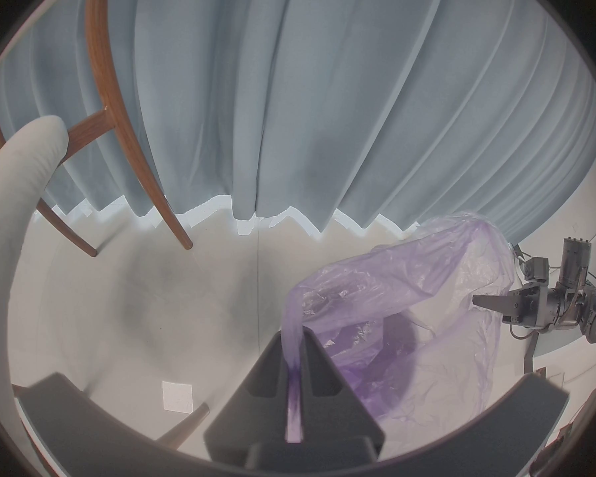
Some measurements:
How far is the surface at column 365, row 170 from me, looking through this camera? Answer in millimetres.

457 millimeters.

For this image, determine the depth of the surface at column 434, row 194. Answer in millimetres.

488 millimeters.

Depth-wise, how much farther is the surface at column 152, row 230 than the surface at column 240, row 330? Answer in millimetres.

59 millimeters.

Let me check the distance from the surface at column 240, row 330 to the surface at column 152, row 230. Answer in millimetres.

401 millimeters.

